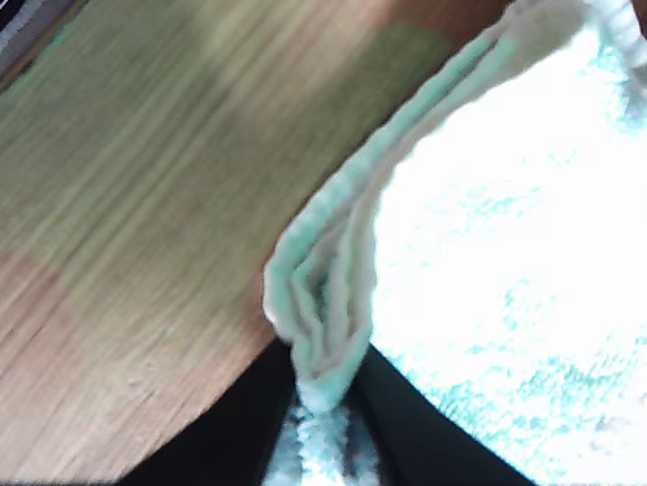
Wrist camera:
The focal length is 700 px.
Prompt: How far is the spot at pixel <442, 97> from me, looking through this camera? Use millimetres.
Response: 144 millimetres.

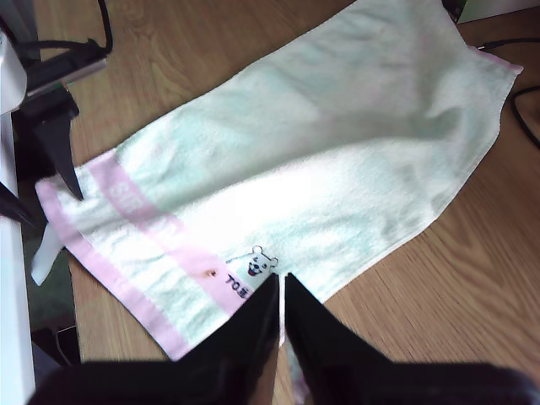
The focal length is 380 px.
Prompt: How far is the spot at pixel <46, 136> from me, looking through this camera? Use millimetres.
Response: 243 millimetres.

